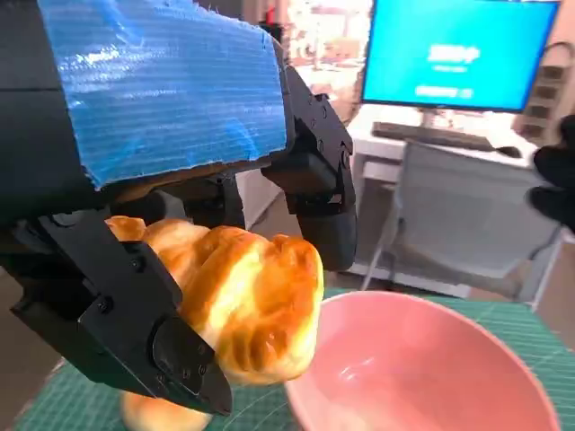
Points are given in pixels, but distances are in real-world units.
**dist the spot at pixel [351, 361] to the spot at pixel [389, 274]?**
148.5cm

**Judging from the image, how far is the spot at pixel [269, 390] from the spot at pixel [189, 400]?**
28.8cm

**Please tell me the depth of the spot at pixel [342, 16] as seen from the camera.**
256.7cm

